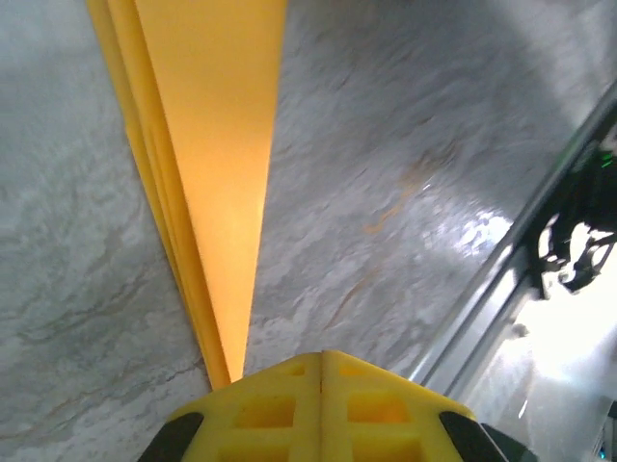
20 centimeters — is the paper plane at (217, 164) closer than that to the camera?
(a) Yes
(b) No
a
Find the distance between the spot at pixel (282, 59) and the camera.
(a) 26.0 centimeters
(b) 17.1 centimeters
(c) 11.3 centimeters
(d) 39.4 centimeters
c
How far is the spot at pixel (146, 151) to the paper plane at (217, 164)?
1.9 centimeters
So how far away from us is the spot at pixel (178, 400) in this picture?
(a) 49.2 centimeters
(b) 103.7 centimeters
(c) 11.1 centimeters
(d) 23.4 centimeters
c
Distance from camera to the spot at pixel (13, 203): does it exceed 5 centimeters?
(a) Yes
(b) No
a
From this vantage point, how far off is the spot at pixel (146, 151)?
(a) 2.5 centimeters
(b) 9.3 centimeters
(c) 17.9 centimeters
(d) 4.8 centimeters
b
